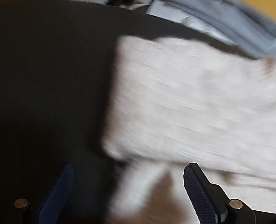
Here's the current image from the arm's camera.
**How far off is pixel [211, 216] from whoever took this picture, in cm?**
7.4 cm.

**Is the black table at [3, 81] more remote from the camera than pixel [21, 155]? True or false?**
True.

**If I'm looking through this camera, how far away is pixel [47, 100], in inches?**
7.3 in.

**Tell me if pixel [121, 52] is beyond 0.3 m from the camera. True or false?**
False.

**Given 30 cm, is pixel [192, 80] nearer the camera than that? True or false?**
True.

